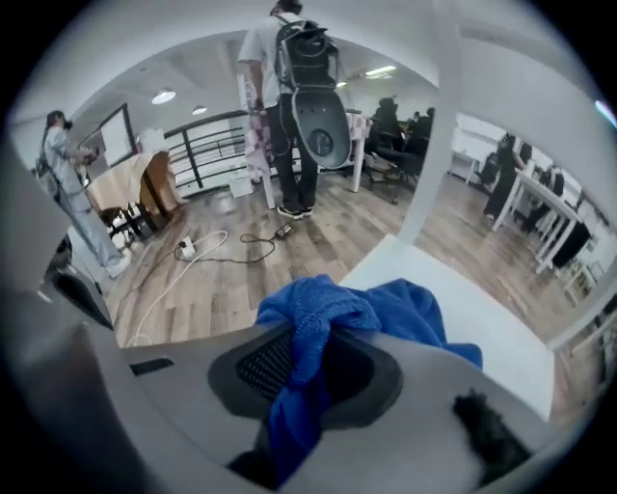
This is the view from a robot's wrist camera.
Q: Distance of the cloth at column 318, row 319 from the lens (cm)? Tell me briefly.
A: The depth is 9 cm.
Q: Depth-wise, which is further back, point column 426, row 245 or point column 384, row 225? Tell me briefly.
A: Probably point column 384, row 225.
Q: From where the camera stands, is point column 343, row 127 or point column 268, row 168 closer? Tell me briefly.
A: Point column 343, row 127, it seems.
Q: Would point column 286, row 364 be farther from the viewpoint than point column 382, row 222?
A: no
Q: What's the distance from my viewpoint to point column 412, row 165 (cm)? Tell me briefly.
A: Somewhere near 111 cm.
